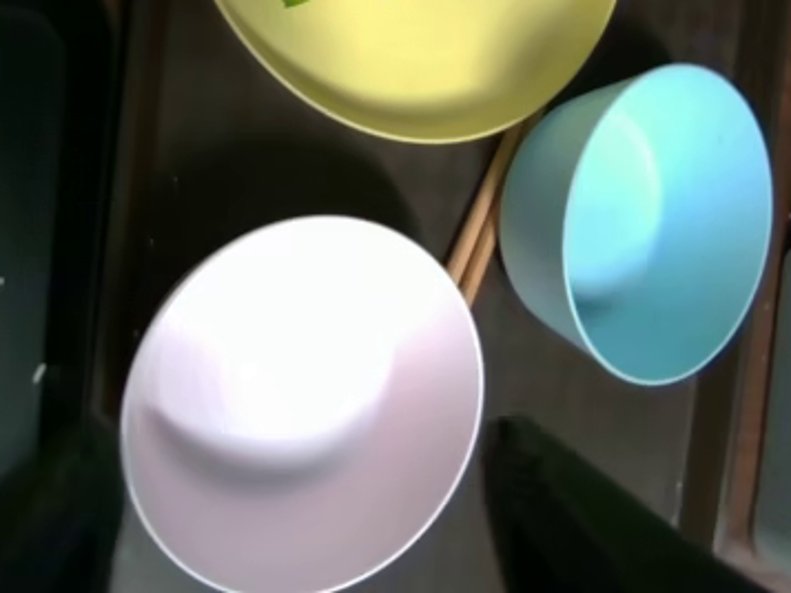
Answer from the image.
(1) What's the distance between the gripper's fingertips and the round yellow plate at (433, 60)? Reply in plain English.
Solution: Right now, the round yellow plate at (433, 60) is 20.9cm from the gripper tips.
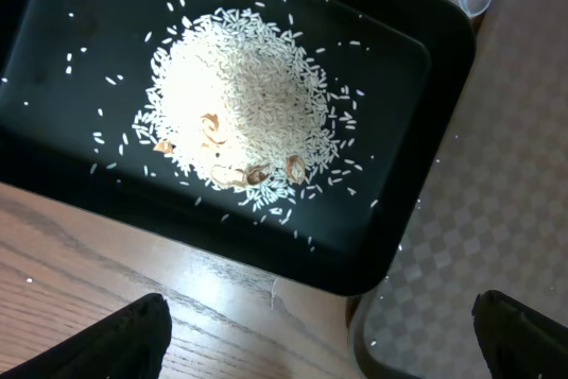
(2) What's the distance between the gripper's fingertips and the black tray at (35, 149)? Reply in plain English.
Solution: Right now, the black tray at (35, 149) is 22.2cm from the gripper tips.
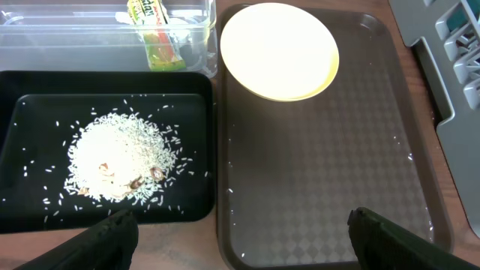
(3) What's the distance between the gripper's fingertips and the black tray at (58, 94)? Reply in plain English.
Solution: Right now, the black tray at (58, 94) is 35.3cm from the gripper tips.
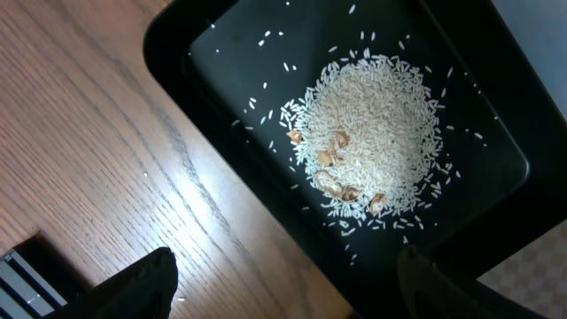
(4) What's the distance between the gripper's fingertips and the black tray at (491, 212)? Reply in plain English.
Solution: Right now, the black tray at (491, 212) is 21.8cm from the gripper tips.
